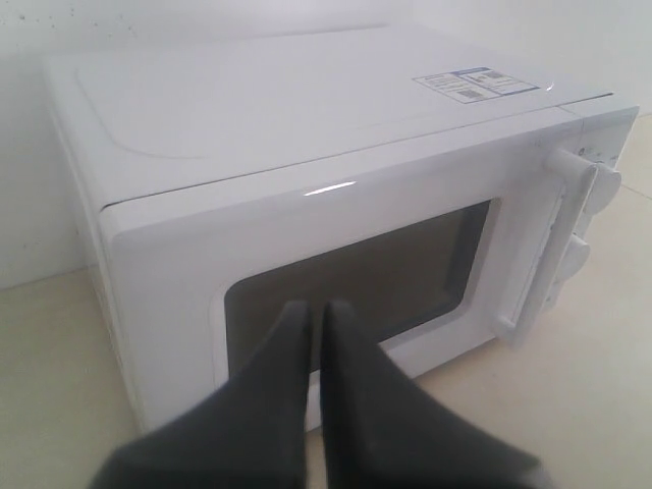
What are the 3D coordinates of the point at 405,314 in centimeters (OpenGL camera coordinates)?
(6.7, -7.5, -40.8)

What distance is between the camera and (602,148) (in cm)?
39.7

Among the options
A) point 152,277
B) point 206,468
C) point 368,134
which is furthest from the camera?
point 368,134

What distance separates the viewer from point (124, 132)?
329 mm

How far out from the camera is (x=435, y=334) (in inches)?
17.65

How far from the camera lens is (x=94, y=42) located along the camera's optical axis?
46.1cm

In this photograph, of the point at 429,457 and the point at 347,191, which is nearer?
the point at 429,457

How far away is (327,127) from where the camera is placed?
34.0 cm

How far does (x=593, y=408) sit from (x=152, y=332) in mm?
405

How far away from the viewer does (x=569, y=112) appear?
0.37 m

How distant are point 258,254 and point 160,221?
0.183 feet

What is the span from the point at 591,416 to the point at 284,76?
40.6 cm

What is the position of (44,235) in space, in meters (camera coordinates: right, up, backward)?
(-0.297, -0.015, -0.537)

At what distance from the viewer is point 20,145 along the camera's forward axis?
47.8 centimetres

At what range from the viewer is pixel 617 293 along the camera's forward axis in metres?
0.59

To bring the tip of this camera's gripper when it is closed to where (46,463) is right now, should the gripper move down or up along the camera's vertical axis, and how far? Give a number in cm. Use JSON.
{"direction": "down", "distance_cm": 16.1}

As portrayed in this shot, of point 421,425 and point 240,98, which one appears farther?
point 240,98

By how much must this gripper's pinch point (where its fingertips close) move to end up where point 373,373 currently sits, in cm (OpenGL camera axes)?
(0.6, 0.7, 3.7)

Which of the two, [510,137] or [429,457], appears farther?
[510,137]

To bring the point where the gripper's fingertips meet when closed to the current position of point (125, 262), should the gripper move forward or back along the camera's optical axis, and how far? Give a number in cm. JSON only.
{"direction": "forward", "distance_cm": 12.5}

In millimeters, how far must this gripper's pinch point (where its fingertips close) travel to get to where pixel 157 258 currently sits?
155

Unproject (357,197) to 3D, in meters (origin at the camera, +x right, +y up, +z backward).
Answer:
(0.019, 0.015, -0.295)

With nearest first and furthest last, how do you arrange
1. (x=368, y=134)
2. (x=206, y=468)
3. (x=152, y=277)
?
(x=206, y=468) < (x=152, y=277) < (x=368, y=134)

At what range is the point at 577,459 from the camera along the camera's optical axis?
16.56 inches

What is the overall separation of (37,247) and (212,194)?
0.37 meters

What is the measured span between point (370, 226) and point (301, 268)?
5.1cm

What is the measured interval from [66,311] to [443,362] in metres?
0.40
